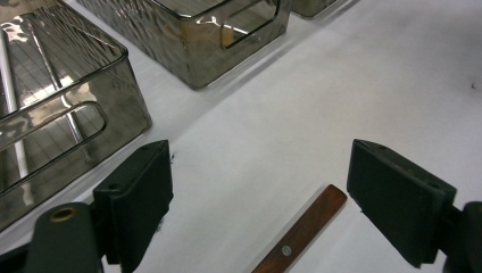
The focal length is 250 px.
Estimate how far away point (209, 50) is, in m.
0.219
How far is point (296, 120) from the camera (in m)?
0.228
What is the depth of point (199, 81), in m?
0.235
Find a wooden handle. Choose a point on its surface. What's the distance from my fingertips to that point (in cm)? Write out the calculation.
Where the fingertips would meet: pixel (261, 153), depth ~ 11.4 cm
Wooden handle: pixel (320, 213), depth ~ 17.1 cm
Ahead = object depth - fingertip depth = 17.1 - 11.4 = 5.7 cm
Right of the fingertips ~ 4.5 cm
Down from the fingertips ~ 4.6 cm
Total distance = sqrt(ahead**2 + right**2 + down**2) = sqrt(5.7**2 + 4.5**2 + 4.6**2) = 8.6 cm
